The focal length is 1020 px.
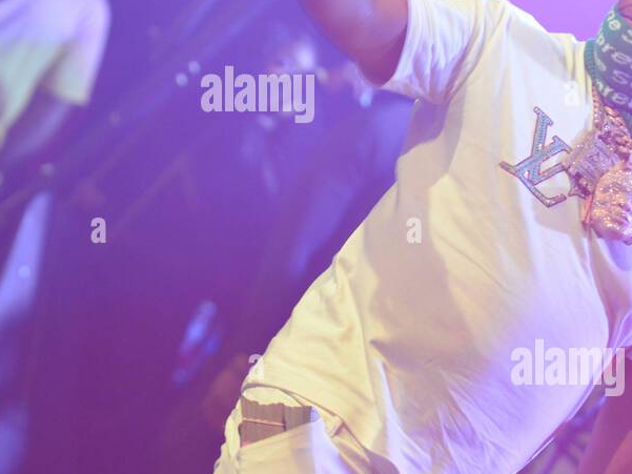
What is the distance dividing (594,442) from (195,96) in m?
1.37

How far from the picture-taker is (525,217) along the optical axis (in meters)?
1.82

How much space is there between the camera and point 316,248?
2.90 metres

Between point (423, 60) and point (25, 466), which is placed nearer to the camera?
point (423, 60)

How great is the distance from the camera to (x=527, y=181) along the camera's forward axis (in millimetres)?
1835

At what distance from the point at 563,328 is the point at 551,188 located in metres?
0.25

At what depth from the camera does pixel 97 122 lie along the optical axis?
2788 mm

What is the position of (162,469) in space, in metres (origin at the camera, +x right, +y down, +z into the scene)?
(-0.43, 0.65, 2.89)

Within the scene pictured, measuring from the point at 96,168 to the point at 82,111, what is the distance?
0.16 m

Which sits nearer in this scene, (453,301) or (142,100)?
(453,301)

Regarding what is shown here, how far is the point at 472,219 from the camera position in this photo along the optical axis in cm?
182

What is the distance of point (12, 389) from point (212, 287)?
0.62 metres

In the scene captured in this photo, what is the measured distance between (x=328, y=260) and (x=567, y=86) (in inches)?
42.9

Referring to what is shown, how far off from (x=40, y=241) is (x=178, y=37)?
2.25ft

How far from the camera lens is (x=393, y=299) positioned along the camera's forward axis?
5.94 feet

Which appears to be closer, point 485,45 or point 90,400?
point 485,45

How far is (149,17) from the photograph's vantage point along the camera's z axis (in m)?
2.75

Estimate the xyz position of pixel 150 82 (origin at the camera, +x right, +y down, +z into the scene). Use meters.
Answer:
(-0.46, -0.43, 2.78)

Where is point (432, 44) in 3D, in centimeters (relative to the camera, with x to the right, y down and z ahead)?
(20, -33, 173)

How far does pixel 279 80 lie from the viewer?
283 centimetres

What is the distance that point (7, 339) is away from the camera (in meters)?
2.82
